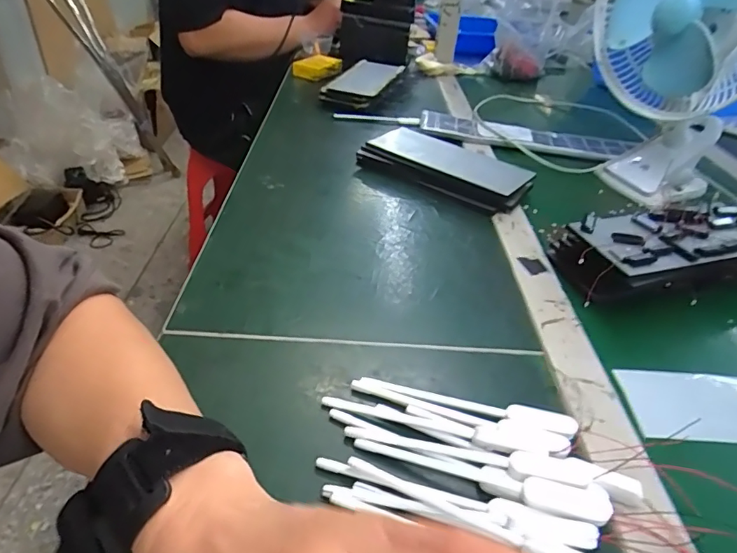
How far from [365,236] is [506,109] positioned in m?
0.58

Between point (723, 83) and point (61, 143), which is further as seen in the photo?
point (61, 143)

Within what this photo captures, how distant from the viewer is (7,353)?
0.849 ft

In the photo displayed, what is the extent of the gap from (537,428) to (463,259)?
0.20 m

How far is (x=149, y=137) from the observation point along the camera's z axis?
1.96 m

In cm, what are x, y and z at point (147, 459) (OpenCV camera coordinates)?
(-9.2, 7.6, 20.2)

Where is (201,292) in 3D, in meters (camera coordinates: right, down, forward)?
(-0.142, 0.014, 0.416)

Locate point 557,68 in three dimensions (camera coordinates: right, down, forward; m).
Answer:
(0.435, -0.479, 1.126)

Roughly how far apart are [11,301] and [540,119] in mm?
860

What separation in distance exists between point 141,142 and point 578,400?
6.760ft

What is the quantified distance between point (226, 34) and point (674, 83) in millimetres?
850

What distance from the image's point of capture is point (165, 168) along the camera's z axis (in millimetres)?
1996

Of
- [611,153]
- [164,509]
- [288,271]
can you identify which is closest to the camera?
[164,509]

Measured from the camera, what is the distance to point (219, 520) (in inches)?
7.20

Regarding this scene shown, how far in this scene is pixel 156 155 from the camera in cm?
199.3

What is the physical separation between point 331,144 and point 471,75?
0.49 m

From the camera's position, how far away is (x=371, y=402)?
33.1cm

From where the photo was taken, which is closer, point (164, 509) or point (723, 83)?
point (164, 509)

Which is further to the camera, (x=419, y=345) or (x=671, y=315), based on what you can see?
(x=671, y=315)

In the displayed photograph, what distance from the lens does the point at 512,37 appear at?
102.0 cm

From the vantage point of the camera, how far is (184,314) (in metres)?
0.39

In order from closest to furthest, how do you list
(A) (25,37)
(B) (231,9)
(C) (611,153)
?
1. (C) (611,153)
2. (B) (231,9)
3. (A) (25,37)

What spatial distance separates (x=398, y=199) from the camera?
1.855ft
